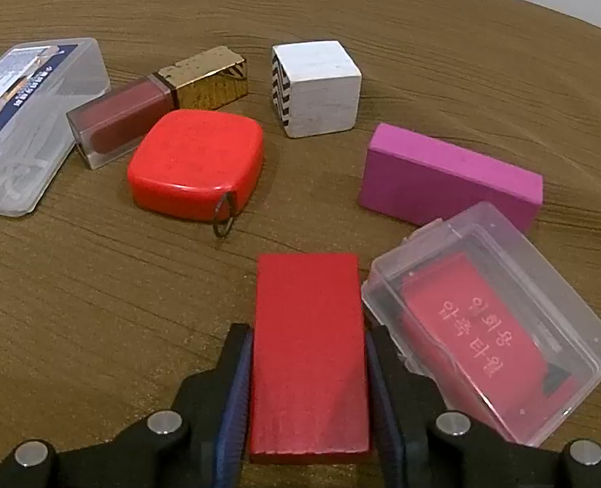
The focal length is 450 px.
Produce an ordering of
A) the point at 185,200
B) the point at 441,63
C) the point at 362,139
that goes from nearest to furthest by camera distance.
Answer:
the point at 185,200
the point at 362,139
the point at 441,63

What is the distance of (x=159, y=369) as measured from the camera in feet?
0.419

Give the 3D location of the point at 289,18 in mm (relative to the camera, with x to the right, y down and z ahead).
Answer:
(-8, -144, 262)

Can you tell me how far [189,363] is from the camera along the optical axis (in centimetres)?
12.9

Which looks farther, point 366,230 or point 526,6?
point 526,6

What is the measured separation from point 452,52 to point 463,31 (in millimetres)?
39

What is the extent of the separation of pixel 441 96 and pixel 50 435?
0.738 feet

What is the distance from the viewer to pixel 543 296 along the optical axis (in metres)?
0.115

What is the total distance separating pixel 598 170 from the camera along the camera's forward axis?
0.182 meters

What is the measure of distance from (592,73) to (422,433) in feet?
0.944

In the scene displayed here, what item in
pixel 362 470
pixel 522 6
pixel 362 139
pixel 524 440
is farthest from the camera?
pixel 522 6

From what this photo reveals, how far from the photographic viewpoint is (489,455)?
66mm

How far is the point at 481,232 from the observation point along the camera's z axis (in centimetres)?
13.2

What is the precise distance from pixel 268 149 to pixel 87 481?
0.147 meters

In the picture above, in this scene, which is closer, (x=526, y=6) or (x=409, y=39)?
(x=409, y=39)

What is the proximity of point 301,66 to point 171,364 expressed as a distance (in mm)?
124

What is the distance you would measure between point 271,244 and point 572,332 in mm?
102

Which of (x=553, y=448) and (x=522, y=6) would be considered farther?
(x=522, y=6)

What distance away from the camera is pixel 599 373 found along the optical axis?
10.0 centimetres

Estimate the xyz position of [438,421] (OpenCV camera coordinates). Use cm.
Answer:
(2.5, 3.3, 7.6)

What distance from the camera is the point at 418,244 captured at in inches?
5.21

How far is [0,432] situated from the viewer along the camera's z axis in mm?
109

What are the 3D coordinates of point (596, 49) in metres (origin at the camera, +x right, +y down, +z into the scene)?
(0.232, -0.149, 0.270)
